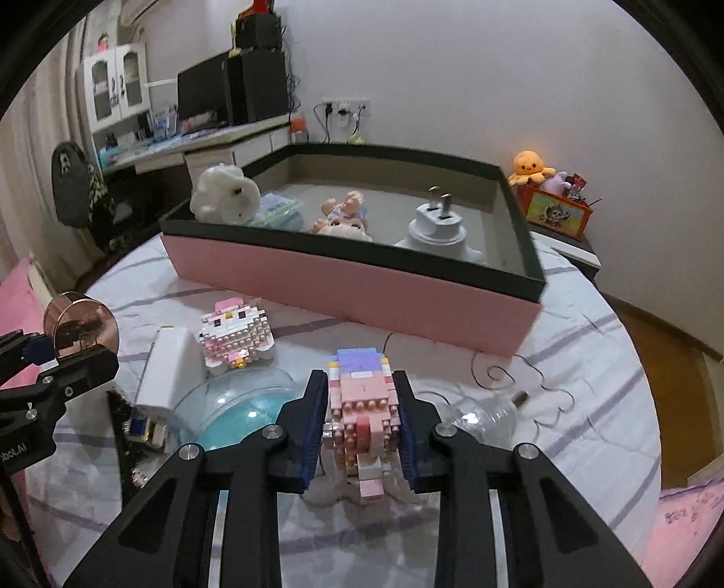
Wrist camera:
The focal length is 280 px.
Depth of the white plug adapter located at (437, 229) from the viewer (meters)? approximately 0.150 meters
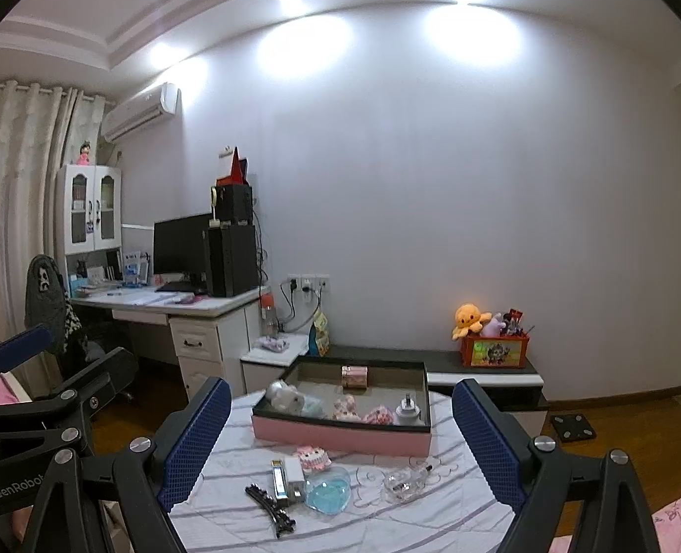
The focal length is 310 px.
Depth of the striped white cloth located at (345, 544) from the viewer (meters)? approximately 0.226 meters
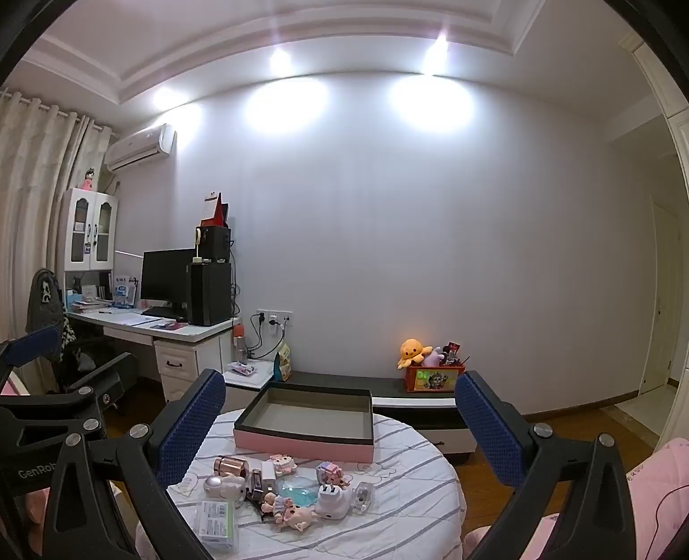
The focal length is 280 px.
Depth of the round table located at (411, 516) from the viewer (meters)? approximately 0.281 meters
